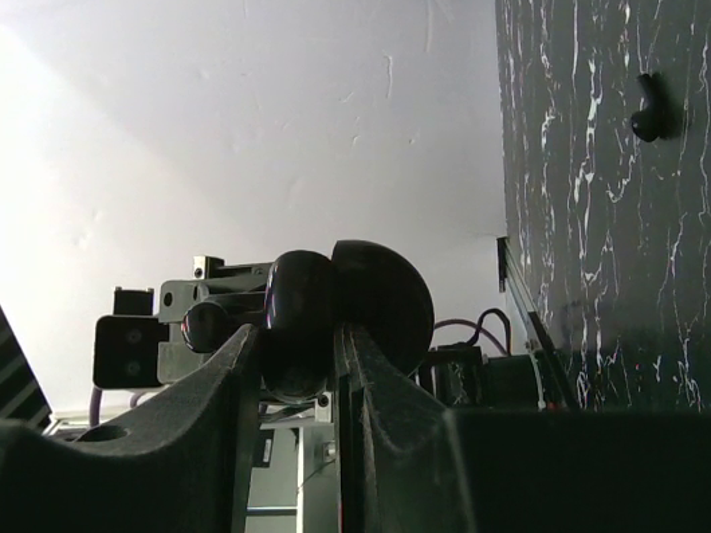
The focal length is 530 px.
<question>Is the spot at (474, 261) farther from the camera than the spot at (662, 340), or is it the other way around? Use a full sentence.</question>
<answer>Comparing the spot at (662, 340) and the spot at (474, 261), the more distant object is the spot at (474, 261).</answer>
<question>Which lies at a shorter distance from the camera: the spot at (380, 117) or the spot at (586, 465)? Use a full sentence.</question>
<answer>Out of the spot at (380, 117) and the spot at (586, 465), closest to the camera is the spot at (586, 465).</answer>
<question>From this vantage point, how far off is the spot at (78, 74)? Use a full sentence.</question>
<answer>From the lens, the spot at (78, 74) is about 769 mm away.</answer>
